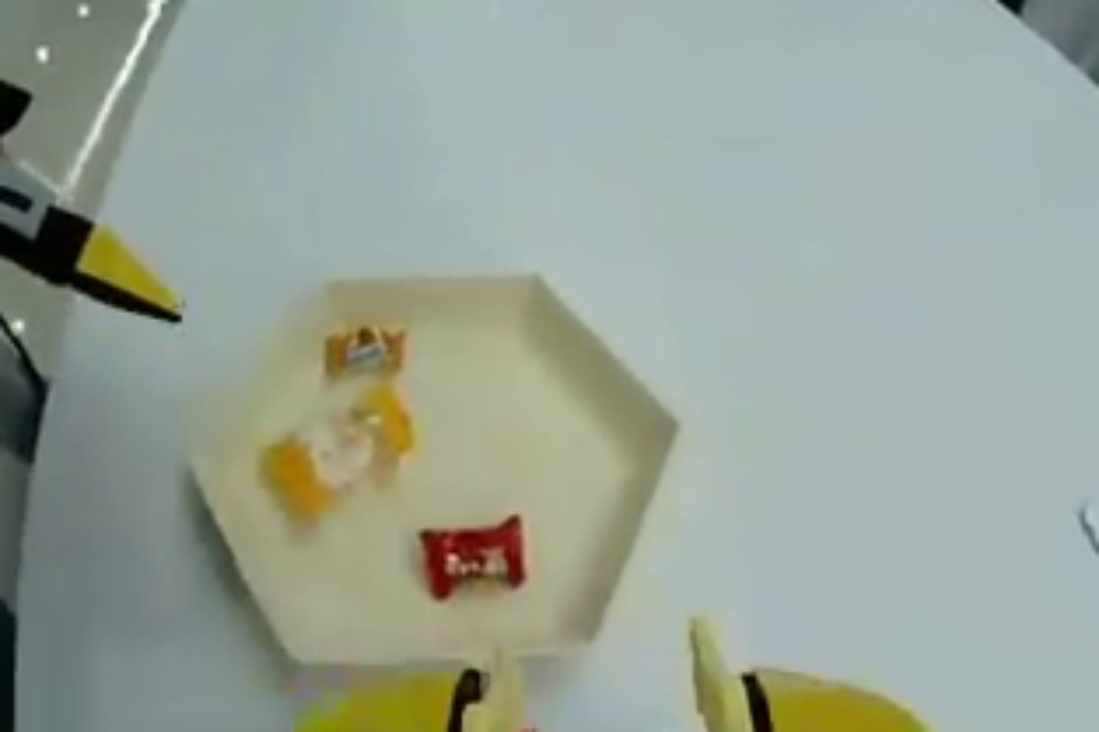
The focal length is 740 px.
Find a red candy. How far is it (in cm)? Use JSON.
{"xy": [470, 555], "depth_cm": 29.3}
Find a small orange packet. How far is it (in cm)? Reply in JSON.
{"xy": [362, 344], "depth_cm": 35.7}
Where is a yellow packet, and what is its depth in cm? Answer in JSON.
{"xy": [341, 450], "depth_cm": 31.5}
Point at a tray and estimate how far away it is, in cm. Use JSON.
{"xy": [631, 415], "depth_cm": 35.3}
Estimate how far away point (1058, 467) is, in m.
0.406
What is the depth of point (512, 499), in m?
0.332
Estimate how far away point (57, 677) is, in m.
0.233
